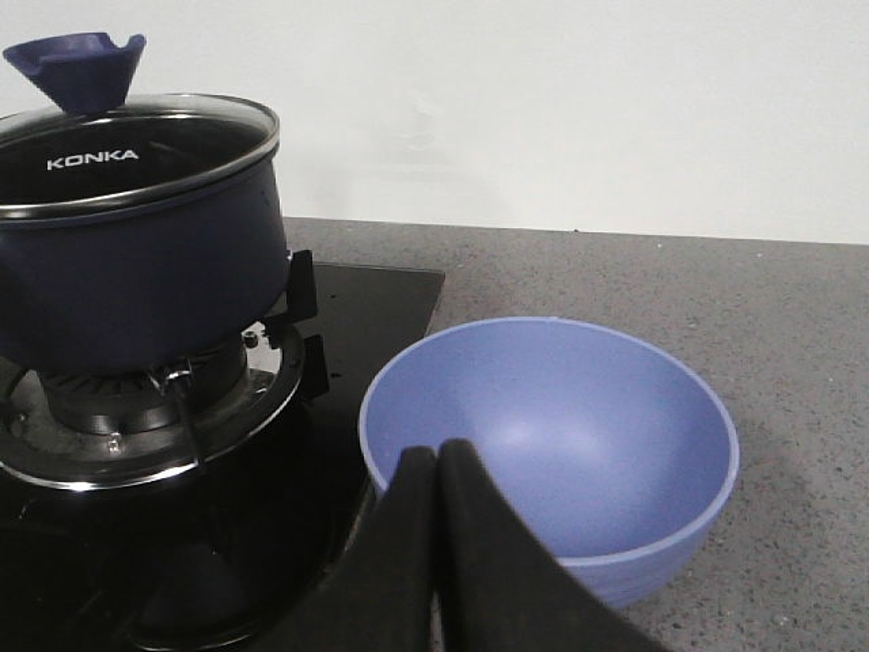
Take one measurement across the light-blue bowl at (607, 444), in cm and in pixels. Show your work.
Physical span ≈ 14.7 cm
Edge pixels: (393, 359), (715, 517)
Span in the image = √((715 − 393)² + (517 − 359)²) = 359 px
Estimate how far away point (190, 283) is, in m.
0.304
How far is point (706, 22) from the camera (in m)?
0.506
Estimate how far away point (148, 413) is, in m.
0.350
